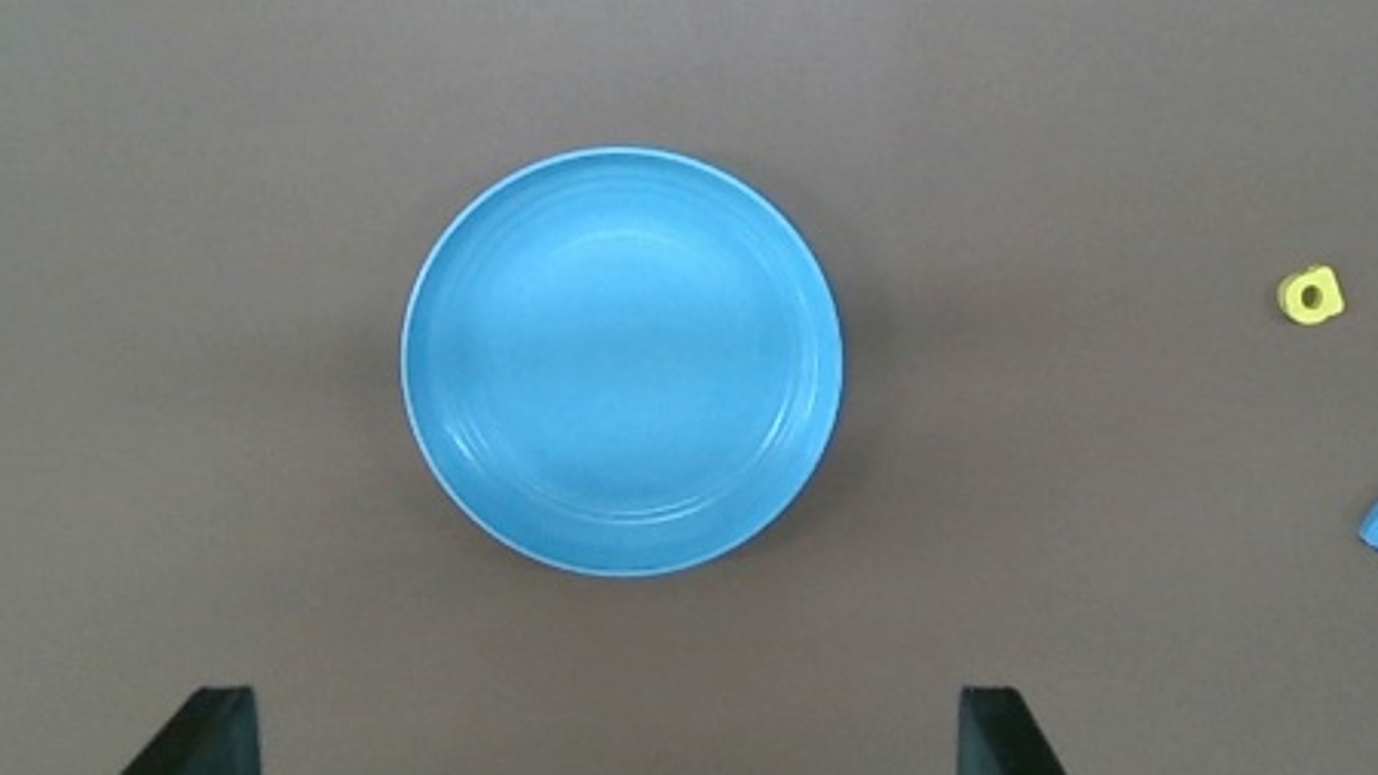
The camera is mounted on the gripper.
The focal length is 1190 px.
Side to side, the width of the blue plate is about 195 mm.
